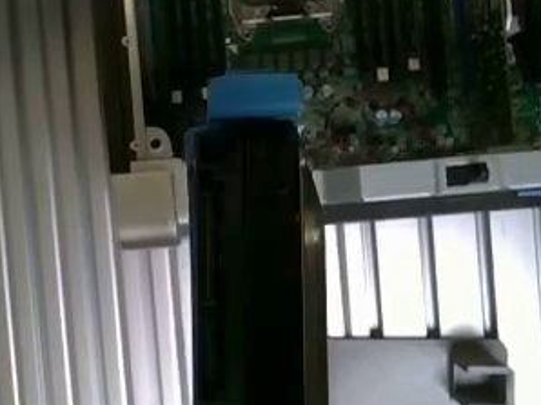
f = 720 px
The surface at (x=66, y=128) is at a depth of 50.1 centimetres.
Of the surface at (x=383, y=233) and the disk at pixel (x=251, y=304), nearest the camera position is the disk at pixel (x=251, y=304).
The camera is separated from the surface at (x=363, y=106) by 48.8 centimetres.
In this image, the depth of the surface at (x=118, y=360) is roughly 50.0 centimetres.
In camera coordinates, the surface at (x=19, y=109) has a depth of 50.2 centimetres.
Along the camera's viewing axis, the surface at (x=456, y=9) is 48.7 centimetres out.
Between the surface at (x=118, y=360) and the disk at pixel (x=251, y=304), the distance is 40.5 centimetres.
In camera coordinates, the surface at (x=169, y=266) has a depth of 50.1 centimetres.
